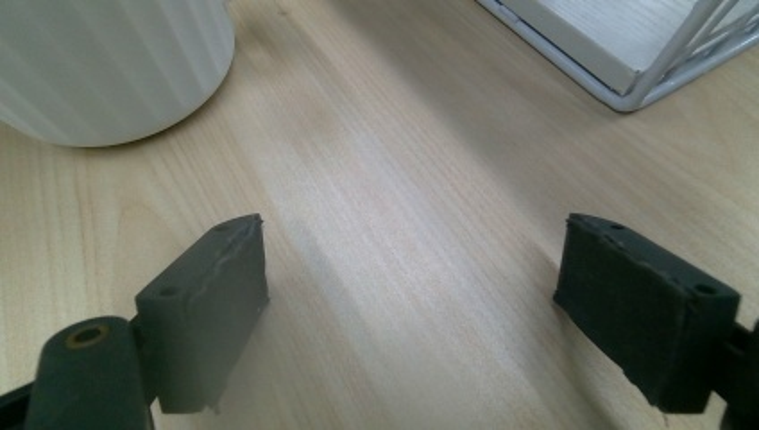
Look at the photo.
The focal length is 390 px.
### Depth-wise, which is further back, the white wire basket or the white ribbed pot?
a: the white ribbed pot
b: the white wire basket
b

